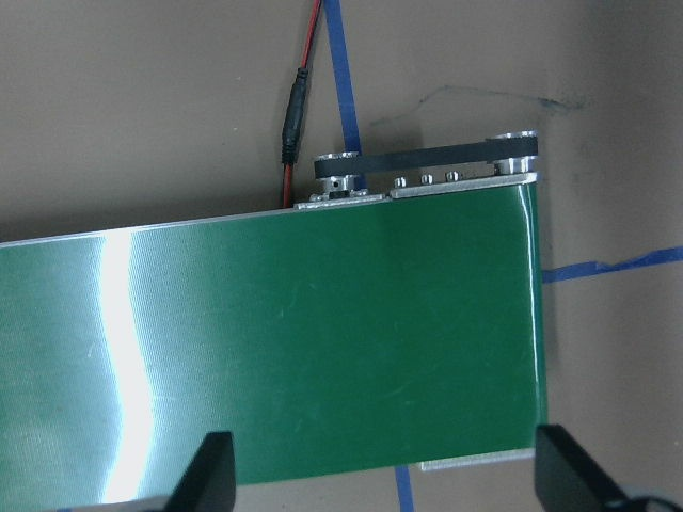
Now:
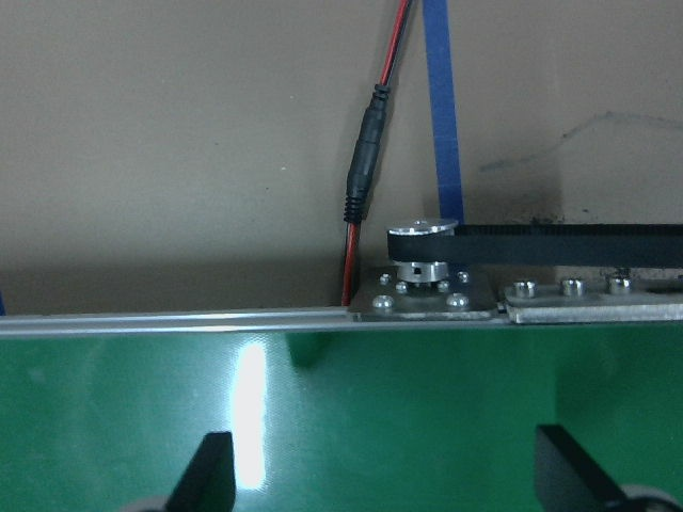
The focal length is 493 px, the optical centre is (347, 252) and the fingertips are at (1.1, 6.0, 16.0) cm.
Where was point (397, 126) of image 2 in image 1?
[313, 98]
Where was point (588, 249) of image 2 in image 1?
[434, 155]
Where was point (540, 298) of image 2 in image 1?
[409, 186]
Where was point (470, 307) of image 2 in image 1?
[369, 194]
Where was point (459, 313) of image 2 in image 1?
[363, 197]
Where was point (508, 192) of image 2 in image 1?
[389, 138]
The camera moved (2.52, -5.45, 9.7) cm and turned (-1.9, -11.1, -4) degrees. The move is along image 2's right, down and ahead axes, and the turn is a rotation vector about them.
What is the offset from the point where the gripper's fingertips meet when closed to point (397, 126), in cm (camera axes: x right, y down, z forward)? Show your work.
In image 1: (313, 98)
Lens distortion: small
Corrected for the turn = (313, 98) rotated by (1.9, 11.1, 4) degrees = (421, 80)
Parallax in y = 80 - 126 = -46 px
Pixels from centre = 80 - 252 = -172 px
Depth = (focal length * move down - pixels from centre * move ahead) / parallax = (493 * (-5.45) - (-172) * 9.7) / (-46) = (-2686.85 - (-1668.4)) / (-46) = -1018.45 / (-46) = 22.1 cm
Right of the camera = (x - centre x) * depth / focal length = (397 - 347) * 22.1 / 493 = 2.2 cm
Down from the camera = (y - centre y) * depth / focal length = (126 - 252) * 22.1 / 493 = -5.6 cm
Offset = (right, down, depth) - fingertips = (2.2, -5.6, 22.1) - (1.1, 6.0, 16.0) = (1.1, -11.6, 6.1) cm
Would closing now pinch that exact spot? no
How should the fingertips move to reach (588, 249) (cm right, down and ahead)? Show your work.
In image 1: (434, 155)
Lens distortion: small
Corrected for the turn = (434, 155) rotated by (1.9, 11.1, 4) degrees = (546, 142)
Parallax in y = 142 - 249 = -107 px
Pixels from centre = 142 - 252 = -110 px
Depth = (focal length * move down - pixels from centre * move ahead) / parallax = (493 * (-5.45) - (-110) * 9.7) / (-107) = (-2686.85 - (-1067)) / (-107) = -1619.85 / (-107) = 15.1 cm
Right of the camera = (x - centre x) * depth / focal length = (588 - 347) * 15.1 / 493 = 7.4 cm
Down from the camera = (y - centre y) * depth / focal length = (249 - 252) * 15.1 / 493 = -0.1 cm
Offset = (right, down, depth) - fingertips = (7.4, -0.1, 15.1) - (1.1, 6.0, 16.0) = (6.3, -6.1, -0.9) cm
Would closing now pinch that exact spot? no
